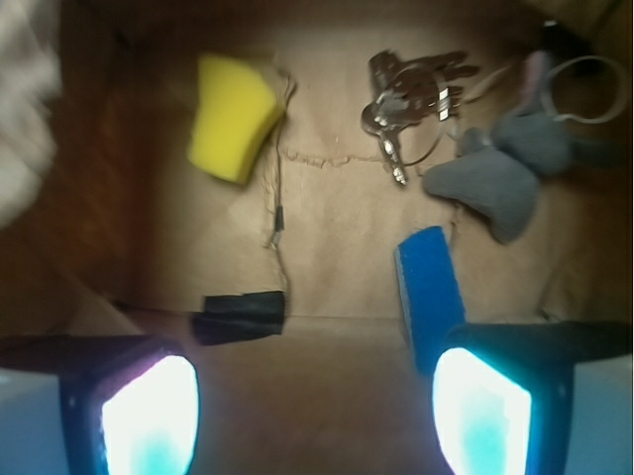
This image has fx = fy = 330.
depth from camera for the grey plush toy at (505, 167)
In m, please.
The grey plush toy at (505, 167) lies at roughly 0.149 metres from the camera.

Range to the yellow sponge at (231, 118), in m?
From the lens, the yellow sponge at (231, 118) is about 0.152 metres away.

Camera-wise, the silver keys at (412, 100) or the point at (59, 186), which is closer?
Of the two, the silver keys at (412, 100) and the point at (59, 186), the one nearest the camera is the point at (59, 186).

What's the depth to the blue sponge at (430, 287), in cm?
The blue sponge at (430, 287) has a depth from the camera of 16.1 centimetres.

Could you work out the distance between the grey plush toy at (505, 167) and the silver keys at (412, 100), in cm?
Straight-line distance, the grey plush toy at (505, 167) to the silver keys at (412, 100): 6.3 centimetres.

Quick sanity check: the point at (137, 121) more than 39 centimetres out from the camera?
No

